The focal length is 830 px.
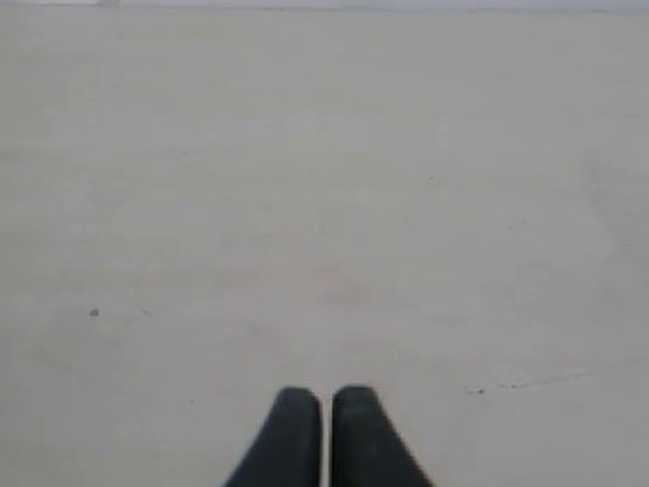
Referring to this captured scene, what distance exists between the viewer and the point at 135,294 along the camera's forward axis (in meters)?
0.397

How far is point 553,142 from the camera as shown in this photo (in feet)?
1.636

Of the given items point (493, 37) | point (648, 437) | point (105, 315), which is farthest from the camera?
point (493, 37)

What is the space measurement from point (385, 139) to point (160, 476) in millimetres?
263

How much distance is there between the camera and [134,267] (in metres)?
0.413

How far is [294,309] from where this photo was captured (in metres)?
0.385

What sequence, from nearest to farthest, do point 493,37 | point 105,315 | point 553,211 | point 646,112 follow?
point 105,315
point 553,211
point 646,112
point 493,37

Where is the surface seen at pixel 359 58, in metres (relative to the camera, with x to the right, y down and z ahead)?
(0.026, -0.135, 0.600)

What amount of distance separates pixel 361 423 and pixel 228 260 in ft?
1.054

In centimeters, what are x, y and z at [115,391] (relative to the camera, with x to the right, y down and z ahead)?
(-8.6, 6.1, 34.8)

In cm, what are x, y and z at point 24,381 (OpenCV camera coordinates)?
(-12.6, 5.8, 35.5)

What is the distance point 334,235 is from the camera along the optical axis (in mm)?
430

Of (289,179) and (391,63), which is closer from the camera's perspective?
(289,179)

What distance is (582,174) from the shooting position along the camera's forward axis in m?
0.471

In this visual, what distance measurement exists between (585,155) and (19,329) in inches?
12.70

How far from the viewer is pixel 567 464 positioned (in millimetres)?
314

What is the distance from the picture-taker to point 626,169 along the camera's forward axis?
1.554 feet

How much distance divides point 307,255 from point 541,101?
21.8 centimetres

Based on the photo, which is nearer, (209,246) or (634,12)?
(209,246)

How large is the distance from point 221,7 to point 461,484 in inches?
18.97

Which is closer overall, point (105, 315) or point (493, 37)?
point (105, 315)

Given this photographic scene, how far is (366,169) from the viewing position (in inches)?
18.86

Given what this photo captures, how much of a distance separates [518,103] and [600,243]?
5.99 inches
